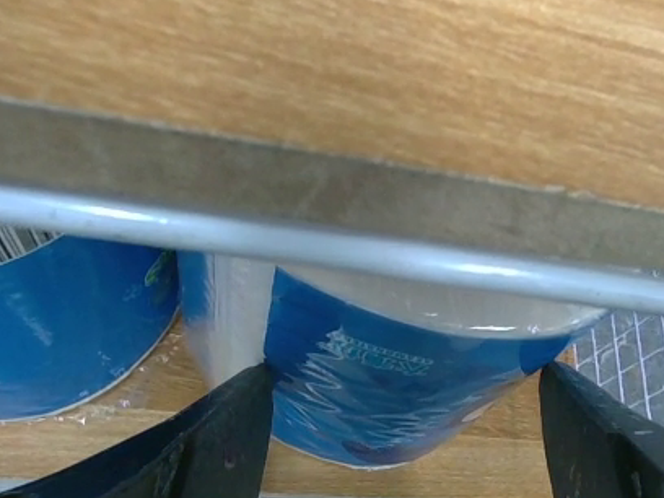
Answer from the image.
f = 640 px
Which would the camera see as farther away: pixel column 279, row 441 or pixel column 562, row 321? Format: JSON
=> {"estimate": "pixel column 279, row 441"}
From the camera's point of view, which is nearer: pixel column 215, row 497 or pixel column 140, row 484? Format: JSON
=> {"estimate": "pixel column 140, row 484"}
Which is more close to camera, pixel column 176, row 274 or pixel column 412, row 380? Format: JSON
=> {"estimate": "pixel column 412, row 380"}
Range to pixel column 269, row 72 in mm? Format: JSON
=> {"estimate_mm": 47}
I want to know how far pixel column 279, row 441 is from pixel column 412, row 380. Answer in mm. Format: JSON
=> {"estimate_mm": 88}
